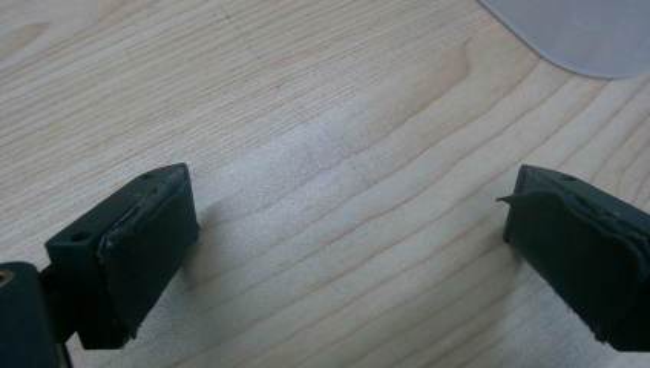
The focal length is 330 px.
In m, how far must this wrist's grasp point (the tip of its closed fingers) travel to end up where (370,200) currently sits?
0.011

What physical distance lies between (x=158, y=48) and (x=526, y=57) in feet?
0.453

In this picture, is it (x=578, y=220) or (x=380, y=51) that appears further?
(x=380, y=51)

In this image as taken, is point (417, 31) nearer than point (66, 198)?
No

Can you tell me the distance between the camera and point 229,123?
4.41 inches

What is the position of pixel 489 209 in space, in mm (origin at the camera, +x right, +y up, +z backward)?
(50, -8, -100)

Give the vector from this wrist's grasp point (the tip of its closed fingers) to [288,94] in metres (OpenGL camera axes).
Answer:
(-0.023, 0.033, -0.005)

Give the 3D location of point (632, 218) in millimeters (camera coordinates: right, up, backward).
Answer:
(57, -6, -62)

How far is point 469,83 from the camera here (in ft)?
0.388

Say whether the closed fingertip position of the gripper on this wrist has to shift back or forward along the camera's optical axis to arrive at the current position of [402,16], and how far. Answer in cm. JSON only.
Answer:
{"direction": "forward", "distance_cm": 2.0}

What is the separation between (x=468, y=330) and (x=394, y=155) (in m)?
0.054

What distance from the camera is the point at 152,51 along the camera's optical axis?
12.4 centimetres

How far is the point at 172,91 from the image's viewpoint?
0.117 meters

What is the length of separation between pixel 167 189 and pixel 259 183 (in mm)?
32

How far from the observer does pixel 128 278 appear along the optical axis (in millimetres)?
61

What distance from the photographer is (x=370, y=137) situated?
0.360ft

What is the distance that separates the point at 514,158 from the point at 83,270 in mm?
116

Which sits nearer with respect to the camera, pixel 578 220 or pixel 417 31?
pixel 578 220

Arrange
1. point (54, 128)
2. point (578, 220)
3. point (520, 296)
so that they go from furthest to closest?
point (54, 128) → point (520, 296) → point (578, 220)

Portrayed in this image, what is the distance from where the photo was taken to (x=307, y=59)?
0.123 metres

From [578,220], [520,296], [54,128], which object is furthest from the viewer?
[54,128]

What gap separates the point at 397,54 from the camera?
0.124m

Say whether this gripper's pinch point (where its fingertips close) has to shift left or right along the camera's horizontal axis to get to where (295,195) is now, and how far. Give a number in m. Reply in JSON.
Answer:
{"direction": "left", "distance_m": 0.019}

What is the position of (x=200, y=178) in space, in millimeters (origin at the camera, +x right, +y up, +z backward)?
(-39, 2, -104)

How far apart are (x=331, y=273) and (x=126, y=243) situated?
5.2cm

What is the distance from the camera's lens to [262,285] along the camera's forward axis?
0.092 meters

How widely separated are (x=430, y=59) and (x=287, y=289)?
0.095 metres
